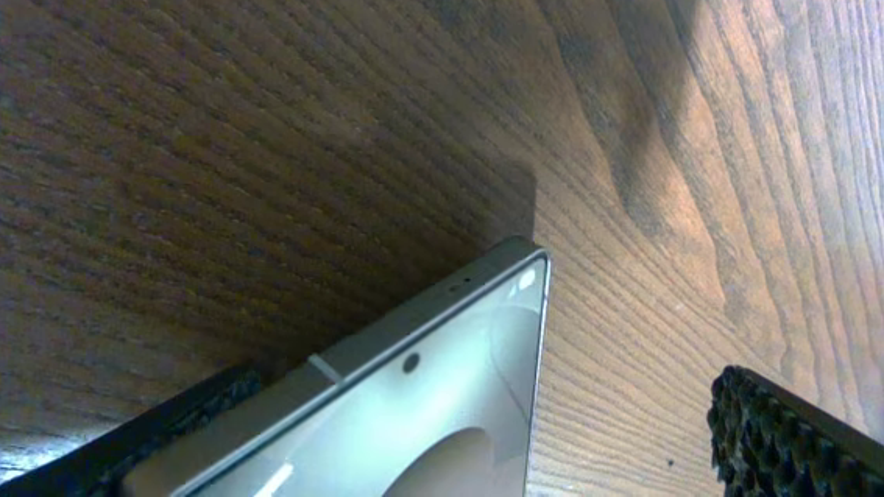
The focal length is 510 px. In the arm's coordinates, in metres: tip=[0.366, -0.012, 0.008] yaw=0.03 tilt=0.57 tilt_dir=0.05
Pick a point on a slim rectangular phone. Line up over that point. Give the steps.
Slim rectangular phone: pixel (396, 418)
Where the gripper would land: (473, 382)
Error right in the image ≈ -0.018 m
Error up in the image ≈ 0.005 m, after correcting for the viewing angle (in raw pixels, the point is below the landing spot)
Image right, in the arm's axes = (cos(yaw), sin(yaw)) = (cos(0.03), sin(0.03)) = (1.000, 0.030)
Image up, in the arm's axes = (-sin(yaw), cos(yaw)) = (-0.030, 1.000)
Move = error right · image right + error up · image up = -0.018 · (1.000, 0.030) + 0.005 · (-0.030, 1.000) = (-0.018, 0.004) m
New position = tip + move = (0.366, -0.012) + (-0.018, 0.004) = (0.348, -0.008) m
Distance to move = √((-0.018)² + 0.004²) = 0.018 m
Lined up before the move (within 0.02 m)? 0.018 < 0.02, so yes
